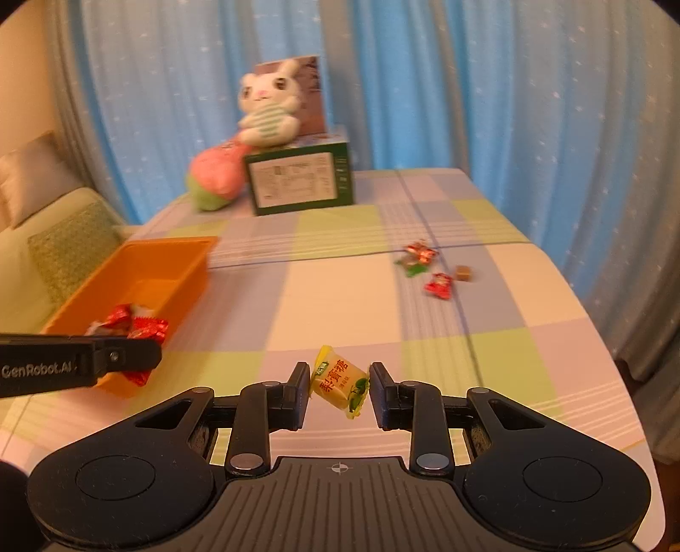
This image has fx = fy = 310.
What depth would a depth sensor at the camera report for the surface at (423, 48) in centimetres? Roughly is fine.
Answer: 61
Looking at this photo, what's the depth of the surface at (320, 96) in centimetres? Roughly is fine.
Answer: 59
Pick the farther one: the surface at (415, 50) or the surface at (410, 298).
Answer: surface at (415, 50)
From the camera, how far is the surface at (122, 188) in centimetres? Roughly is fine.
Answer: 121
